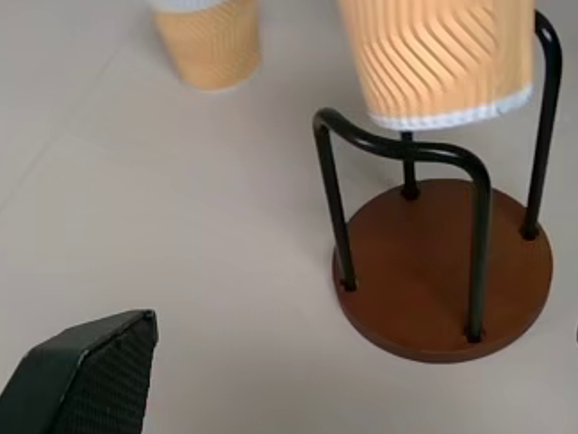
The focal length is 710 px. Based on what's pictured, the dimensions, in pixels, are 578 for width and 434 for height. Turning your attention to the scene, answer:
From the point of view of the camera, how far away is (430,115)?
22.2cm

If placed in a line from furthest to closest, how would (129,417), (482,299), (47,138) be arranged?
(47,138) → (482,299) → (129,417)

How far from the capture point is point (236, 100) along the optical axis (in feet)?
1.49

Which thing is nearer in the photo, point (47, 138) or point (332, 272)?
point (332, 272)

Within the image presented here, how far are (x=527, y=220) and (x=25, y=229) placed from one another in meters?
0.28

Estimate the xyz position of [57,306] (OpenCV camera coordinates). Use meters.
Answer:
(-0.124, 0.048, 0.375)

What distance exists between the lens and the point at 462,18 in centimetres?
20.9

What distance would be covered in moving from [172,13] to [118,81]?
0.315 ft

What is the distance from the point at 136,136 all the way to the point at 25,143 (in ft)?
0.26

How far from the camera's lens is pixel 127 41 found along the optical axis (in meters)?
0.52

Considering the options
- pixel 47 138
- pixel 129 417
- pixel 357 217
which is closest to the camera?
pixel 129 417

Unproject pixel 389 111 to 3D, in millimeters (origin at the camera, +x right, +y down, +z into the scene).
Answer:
(32, -33, 229)

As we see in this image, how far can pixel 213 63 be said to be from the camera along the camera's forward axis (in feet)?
1.46

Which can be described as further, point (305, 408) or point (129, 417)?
point (305, 408)

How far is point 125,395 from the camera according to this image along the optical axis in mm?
89

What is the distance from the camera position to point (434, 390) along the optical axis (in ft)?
1.00

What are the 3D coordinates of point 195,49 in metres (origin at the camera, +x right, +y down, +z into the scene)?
(-0.056, -0.100, 0.434)

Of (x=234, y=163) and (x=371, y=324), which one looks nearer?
(x=371, y=324)

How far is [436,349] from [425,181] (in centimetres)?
10.0

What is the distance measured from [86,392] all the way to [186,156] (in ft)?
1.19

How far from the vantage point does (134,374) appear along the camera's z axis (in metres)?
0.09

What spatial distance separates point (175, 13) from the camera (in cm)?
41.1

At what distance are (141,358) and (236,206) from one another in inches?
11.81
